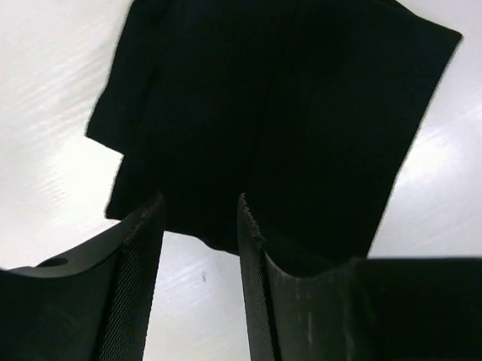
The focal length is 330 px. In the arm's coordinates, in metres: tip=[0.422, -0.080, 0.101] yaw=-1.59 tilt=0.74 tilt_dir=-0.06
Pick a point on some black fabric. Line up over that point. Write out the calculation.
Black fabric: at (275, 80)
Where the gripper would land: (199, 171)
Offset right in the picture ≈ 0.049 m
Offset up in the picture ≈ 0.060 m
Picture right, in the arm's axes = (cos(yaw), sin(yaw)) = (cos(-1.59), sin(-1.59)) = (-0.019, -1.000)
Picture up, in the arm's axes = (-sin(yaw), cos(yaw)) = (1.000, -0.019)
Move = offset right × picture right + offset up × picture up = 0.049 × (-0.019, -1.000) + 0.060 × (1.000, -0.019) = (0.059, -0.050) m
New position = tip + move = (0.422, -0.080) + (0.059, -0.050) = (0.481, -0.130) m
Length of the move = √(0.059² + (-0.050)²) = 0.077 m
Lined up to begin with (within 0.02 m)? 0.077 ≥ 0.02, so no
